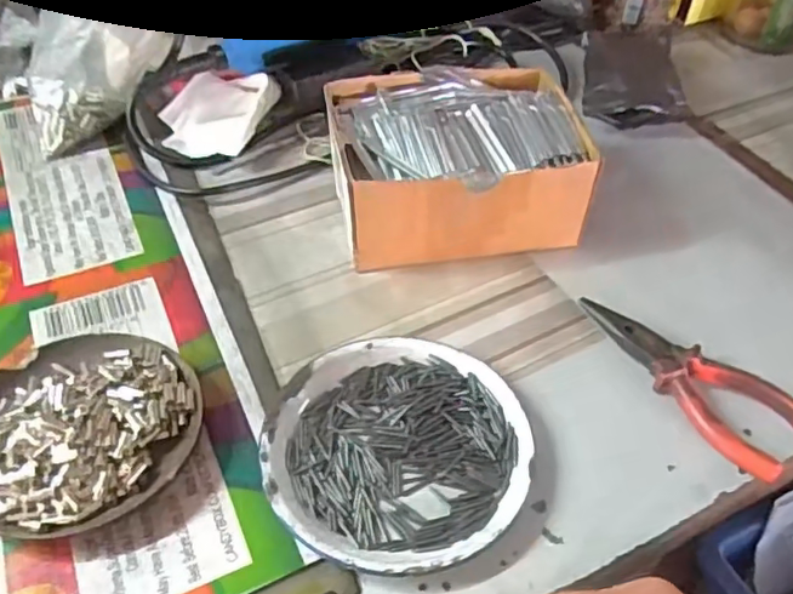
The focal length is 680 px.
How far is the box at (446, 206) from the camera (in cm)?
47.0
